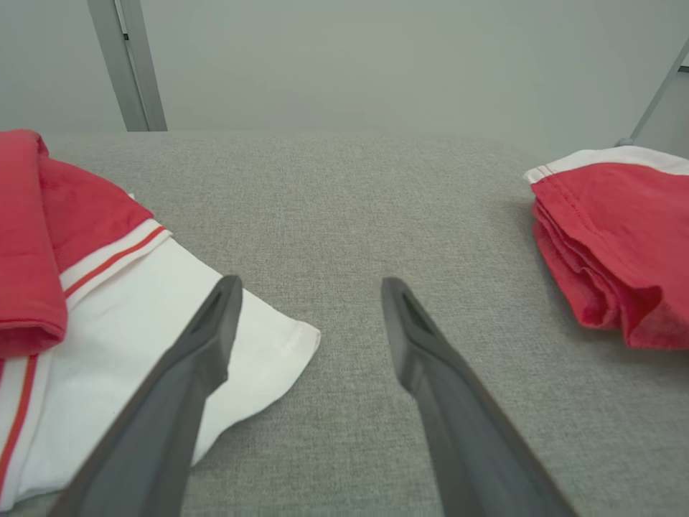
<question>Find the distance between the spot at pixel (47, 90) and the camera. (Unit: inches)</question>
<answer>20.7</answer>
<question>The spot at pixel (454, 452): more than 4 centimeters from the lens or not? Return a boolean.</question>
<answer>true</answer>
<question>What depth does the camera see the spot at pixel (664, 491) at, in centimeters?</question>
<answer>15.2</answer>
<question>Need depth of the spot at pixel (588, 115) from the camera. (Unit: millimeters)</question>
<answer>722</answer>
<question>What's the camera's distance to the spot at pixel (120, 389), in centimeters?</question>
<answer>13.9</answer>
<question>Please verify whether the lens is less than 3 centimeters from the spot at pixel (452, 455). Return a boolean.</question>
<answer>false</answer>
